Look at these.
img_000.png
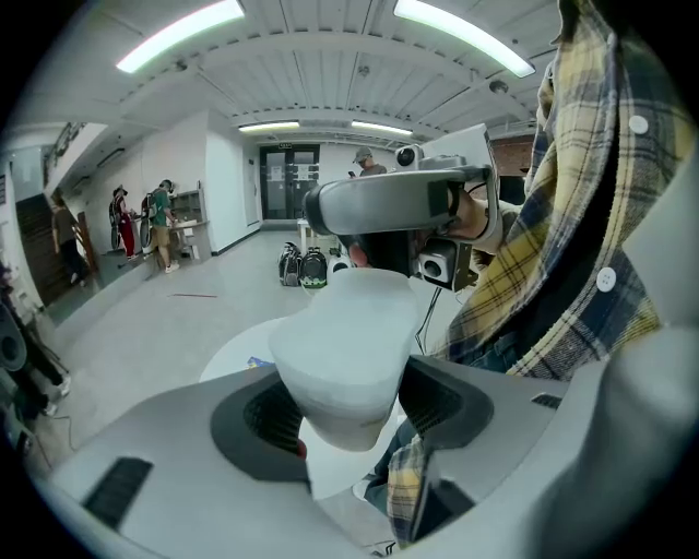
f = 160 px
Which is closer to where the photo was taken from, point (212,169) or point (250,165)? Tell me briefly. point (212,169)
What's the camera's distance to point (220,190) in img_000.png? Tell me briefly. Its depth is about 248 centimetres.
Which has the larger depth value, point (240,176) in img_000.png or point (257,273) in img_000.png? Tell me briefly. point (240,176) in img_000.png
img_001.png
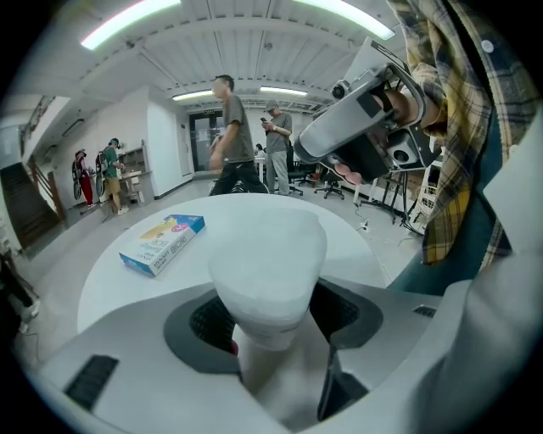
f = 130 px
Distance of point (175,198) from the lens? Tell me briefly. Depth: 242 centimetres.
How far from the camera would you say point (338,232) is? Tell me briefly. About 21 centimetres from the camera.
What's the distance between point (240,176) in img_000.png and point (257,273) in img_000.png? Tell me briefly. Around 285 centimetres, point to point.
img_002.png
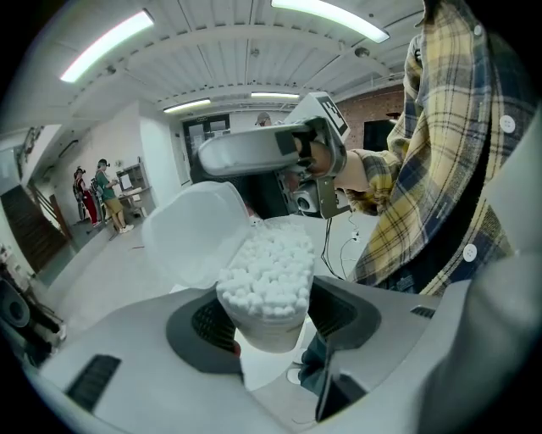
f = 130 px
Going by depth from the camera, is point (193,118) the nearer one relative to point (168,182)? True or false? false
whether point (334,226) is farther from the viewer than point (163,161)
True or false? false
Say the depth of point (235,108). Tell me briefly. I'd say 344 centimetres.
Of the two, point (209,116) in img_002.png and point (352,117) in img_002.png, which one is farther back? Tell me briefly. Point (209,116) in img_002.png is the more distant one.
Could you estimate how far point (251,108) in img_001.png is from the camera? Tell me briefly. The camera is 385 centimetres from point (251,108) in img_001.png.
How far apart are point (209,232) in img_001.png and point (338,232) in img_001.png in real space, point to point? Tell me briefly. Straight line: 23 centimetres.
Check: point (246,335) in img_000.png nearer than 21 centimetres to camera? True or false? false
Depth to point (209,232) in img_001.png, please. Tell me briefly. Its depth is about 21 centimetres.
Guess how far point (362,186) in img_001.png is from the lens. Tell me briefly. 258 centimetres from the camera.
